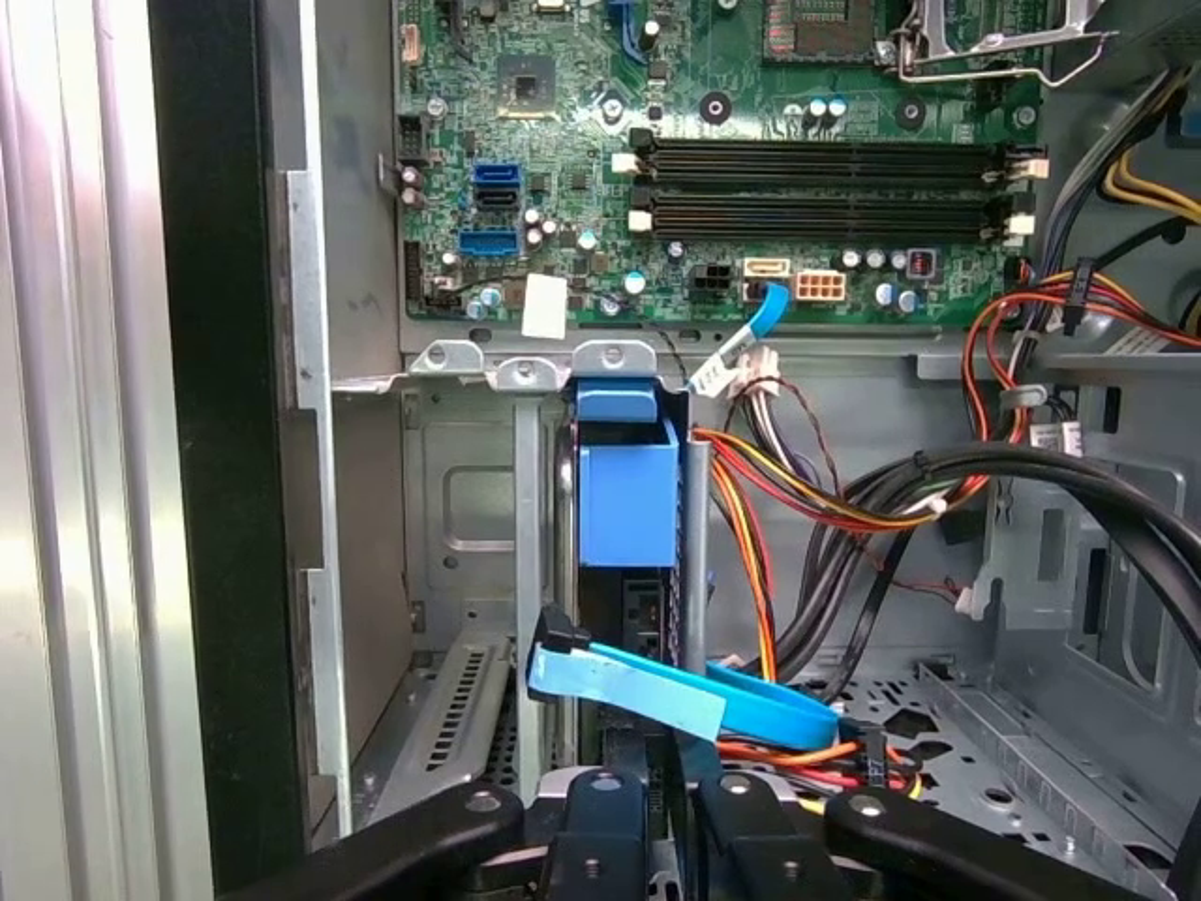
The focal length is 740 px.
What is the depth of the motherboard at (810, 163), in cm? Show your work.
Actual size ≈ 24.6 cm
Edge pixels: (396, 163), (1044, 163)
Apparent size = 1044 - 396 = 648 px
Depth = focal length · actual size / apparent size = 740 · 24.6 / 648 = 28.1 cm
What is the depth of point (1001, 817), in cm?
22.8
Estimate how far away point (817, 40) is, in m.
0.287
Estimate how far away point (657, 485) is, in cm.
16.2
